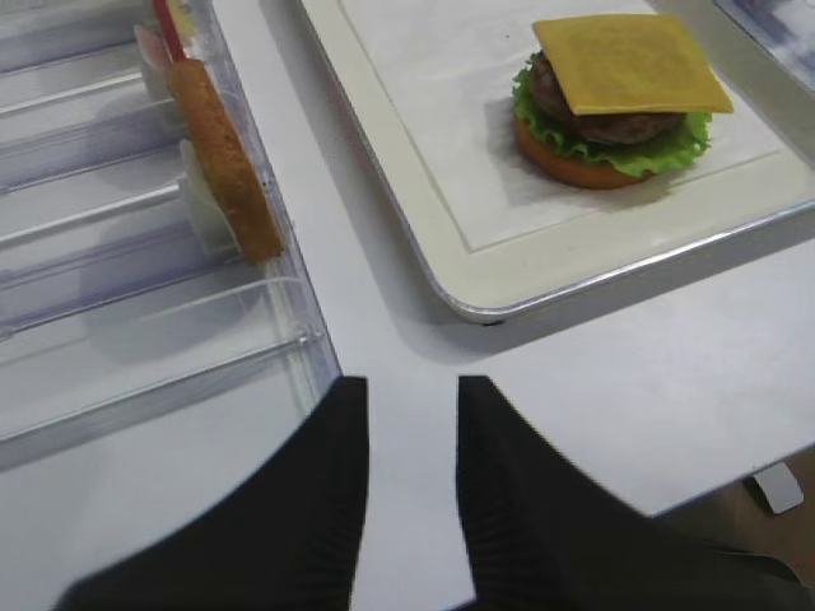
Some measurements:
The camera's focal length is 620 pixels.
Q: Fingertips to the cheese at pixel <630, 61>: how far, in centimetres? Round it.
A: 29 cm
